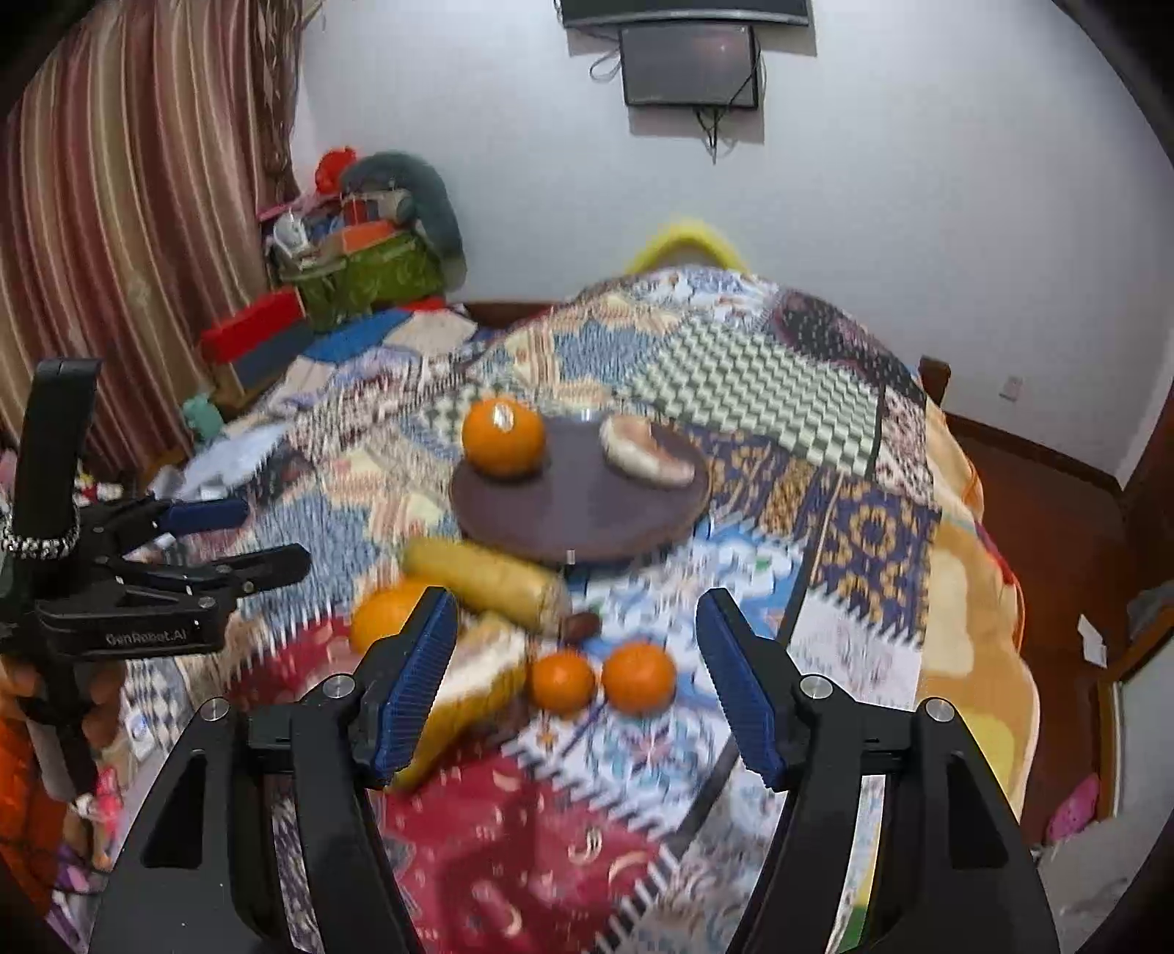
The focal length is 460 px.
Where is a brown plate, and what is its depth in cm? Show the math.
Pixel: (580, 511)
Endpoints: (450, 490), (709, 490)
Size in pixels = 709 - 450 = 259 px
Physical size ≈ 18.5 cm
Depth = focal length × physical size / size in pixels = 460 × 18.5 / 259 = 32.9 cm
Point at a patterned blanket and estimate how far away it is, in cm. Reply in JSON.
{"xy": [596, 829], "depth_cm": 15.7}
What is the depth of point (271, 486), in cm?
39.0
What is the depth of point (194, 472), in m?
0.694
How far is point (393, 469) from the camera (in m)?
0.364
